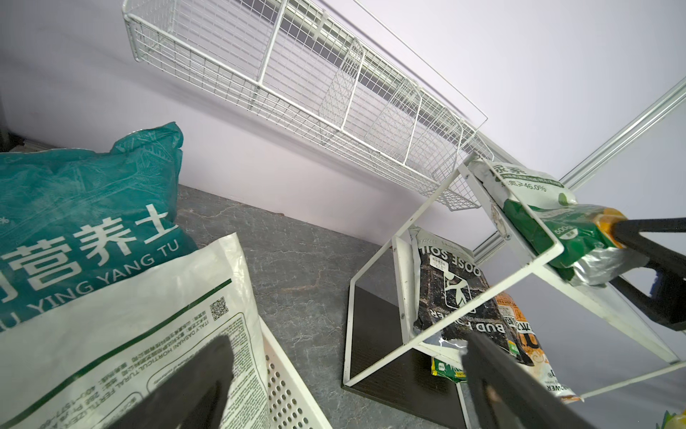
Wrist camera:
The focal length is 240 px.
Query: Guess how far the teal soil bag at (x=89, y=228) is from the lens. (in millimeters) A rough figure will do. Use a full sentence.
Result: In this image, the depth of the teal soil bag at (x=89, y=228) is roughly 173 mm.
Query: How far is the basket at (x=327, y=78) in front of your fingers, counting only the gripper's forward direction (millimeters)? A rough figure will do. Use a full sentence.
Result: The basket at (x=327, y=78) lies ahead of the gripper tips, along the gripper axis, by 435 mm.
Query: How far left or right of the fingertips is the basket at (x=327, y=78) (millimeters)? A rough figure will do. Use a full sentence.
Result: The off-center distance of the basket at (x=327, y=78) from the gripper centerline is 33 mm to the left.
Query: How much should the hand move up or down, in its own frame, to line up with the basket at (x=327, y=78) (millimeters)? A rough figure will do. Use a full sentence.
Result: Measured in the wrist cam image, the basket at (x=327, y=78)'s vertical distance from the end effector's aim line is 93 mm up.
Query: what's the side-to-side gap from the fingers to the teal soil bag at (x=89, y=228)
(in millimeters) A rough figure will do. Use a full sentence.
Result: To line the gripper up with the teal soil bag at (x=89, y=228), it needs to move 185 mm to the left.
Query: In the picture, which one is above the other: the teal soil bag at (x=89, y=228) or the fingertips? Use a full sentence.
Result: The teal soil bag at (x=89, y=228) appears above the fingertips in the picture.
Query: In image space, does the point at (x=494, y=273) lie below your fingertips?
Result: No.
